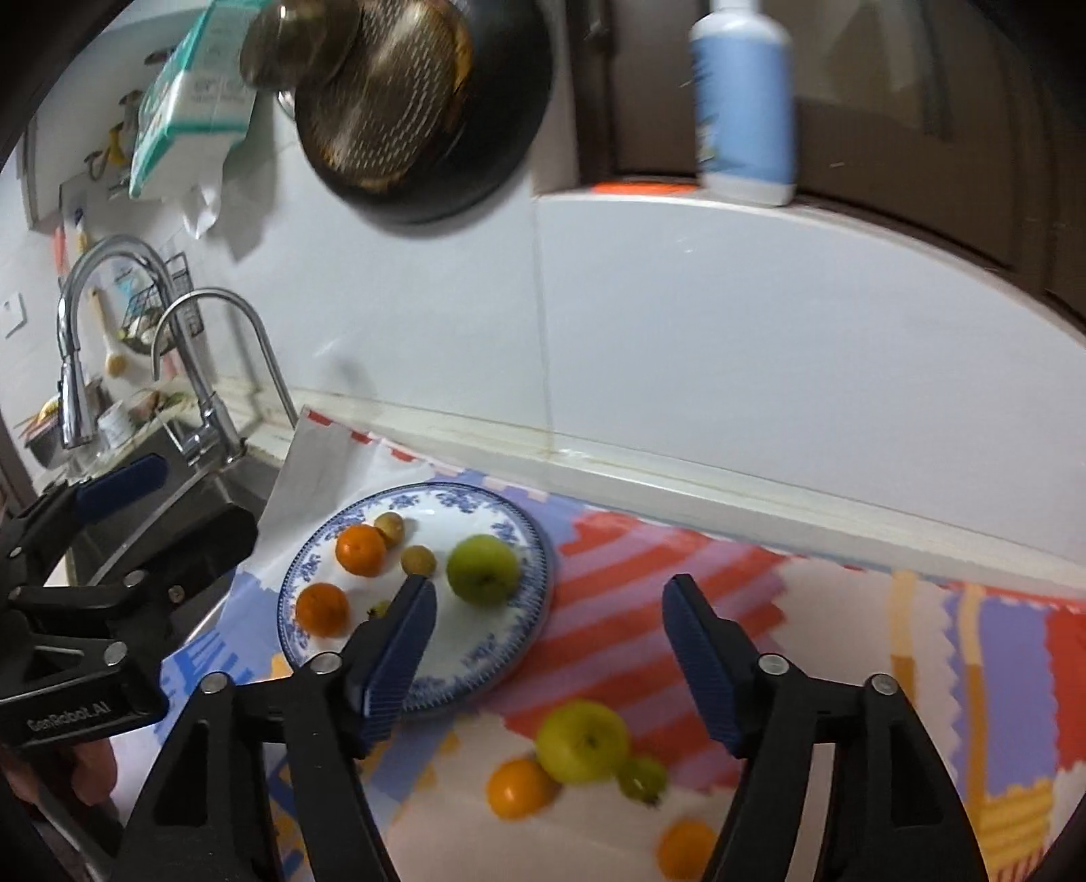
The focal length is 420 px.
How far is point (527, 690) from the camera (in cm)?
23.5
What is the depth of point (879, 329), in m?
0.182
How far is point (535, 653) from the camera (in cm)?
25.6
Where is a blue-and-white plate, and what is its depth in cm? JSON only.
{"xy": [530, 543], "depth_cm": 31.7}
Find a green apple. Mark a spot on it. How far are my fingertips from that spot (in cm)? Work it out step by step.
Where the fingertips would meet: pixel (553, 582), depth ≈ 12.9 cm
Green apple: pixel (484, 568), depth ≈ 26.5 cm
Forward = object depth − fingertip depth = 26.5 − 12.9 = 13.6 cm
Right of the fingertips ≈ -4.4 cm
Down from the fingertips ≈ 3.0 cm
Total distance = √(forward² + right² + down²) = √(13.6² + (-4.4)² + 3.0²) = 14.6 cm
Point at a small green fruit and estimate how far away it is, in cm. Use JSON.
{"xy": [642, 777], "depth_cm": 16.6}
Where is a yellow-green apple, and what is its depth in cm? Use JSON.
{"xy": [582, 741], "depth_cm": 16.9}
